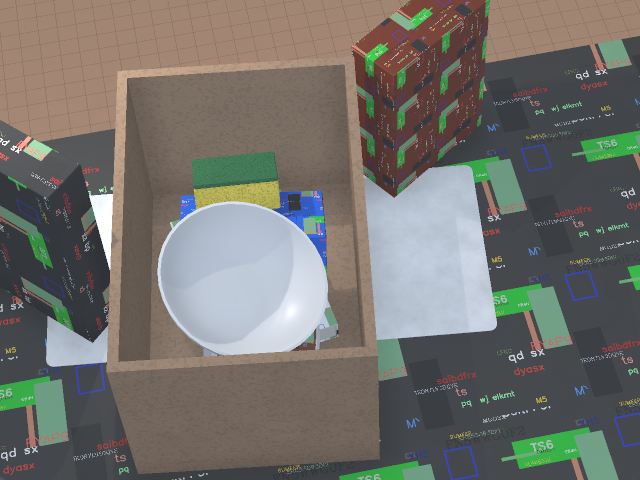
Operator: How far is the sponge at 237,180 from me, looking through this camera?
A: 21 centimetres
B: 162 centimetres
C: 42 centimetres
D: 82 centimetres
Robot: B
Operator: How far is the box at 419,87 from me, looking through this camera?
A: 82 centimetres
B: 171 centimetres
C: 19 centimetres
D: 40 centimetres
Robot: B
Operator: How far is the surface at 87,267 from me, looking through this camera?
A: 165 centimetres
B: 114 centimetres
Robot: A
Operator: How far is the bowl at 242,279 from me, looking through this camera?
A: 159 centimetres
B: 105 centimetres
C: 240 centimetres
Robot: A
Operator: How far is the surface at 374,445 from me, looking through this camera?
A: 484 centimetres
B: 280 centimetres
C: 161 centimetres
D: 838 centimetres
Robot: C
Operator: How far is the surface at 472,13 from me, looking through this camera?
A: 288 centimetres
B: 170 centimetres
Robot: B
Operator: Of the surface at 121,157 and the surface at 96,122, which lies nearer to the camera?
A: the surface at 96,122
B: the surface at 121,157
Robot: B
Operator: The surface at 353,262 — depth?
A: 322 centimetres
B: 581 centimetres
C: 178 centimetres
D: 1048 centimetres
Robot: C
